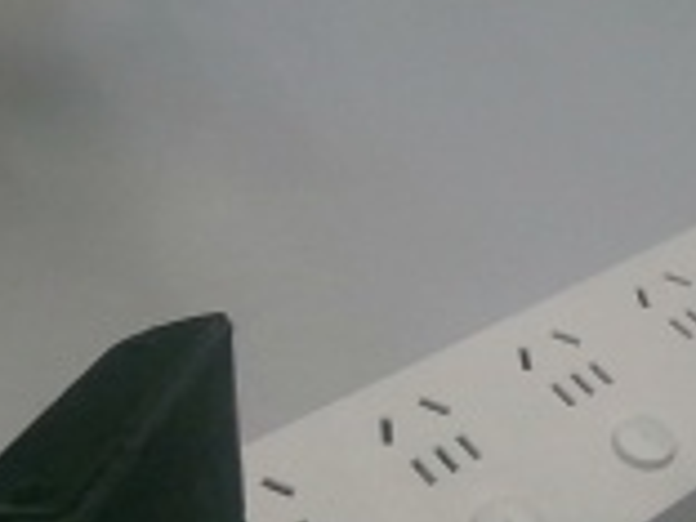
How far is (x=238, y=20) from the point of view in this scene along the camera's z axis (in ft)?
1.403

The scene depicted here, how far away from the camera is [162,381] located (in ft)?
0.275

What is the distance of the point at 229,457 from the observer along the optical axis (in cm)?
9.4

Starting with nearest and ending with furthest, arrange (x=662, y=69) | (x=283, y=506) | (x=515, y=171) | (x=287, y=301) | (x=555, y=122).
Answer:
(x=283, y=506) < (x=287, y=301) < (x=515, y=171) < (x=555, y=122) < (x=662, y=69)

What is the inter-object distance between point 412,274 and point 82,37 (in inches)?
7.41

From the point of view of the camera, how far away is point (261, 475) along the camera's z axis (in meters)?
0.216

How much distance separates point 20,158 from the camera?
352mm

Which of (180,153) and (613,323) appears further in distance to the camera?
(180,153)

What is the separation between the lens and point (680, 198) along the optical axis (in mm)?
342

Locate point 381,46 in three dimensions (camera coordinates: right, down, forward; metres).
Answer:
(0.016, -0.090, 0.415)

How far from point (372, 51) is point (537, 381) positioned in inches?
8.46

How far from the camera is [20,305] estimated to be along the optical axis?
0.977ft

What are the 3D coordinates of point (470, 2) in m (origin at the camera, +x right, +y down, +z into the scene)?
(0.058, -0.119, 0.449)

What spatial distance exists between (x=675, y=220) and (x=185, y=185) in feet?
0.561

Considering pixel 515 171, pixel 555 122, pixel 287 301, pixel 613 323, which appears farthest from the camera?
pixel 555 122

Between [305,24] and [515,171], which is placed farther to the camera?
[305,24]

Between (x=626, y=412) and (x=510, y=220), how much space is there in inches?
4.52

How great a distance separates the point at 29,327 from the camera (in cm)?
29.2

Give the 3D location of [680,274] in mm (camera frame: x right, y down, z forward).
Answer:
(94, 4, 264)

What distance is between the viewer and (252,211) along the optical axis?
1.093 feet

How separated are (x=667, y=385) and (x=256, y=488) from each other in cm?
10.4

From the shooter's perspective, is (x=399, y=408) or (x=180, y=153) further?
(x=180, y=153)
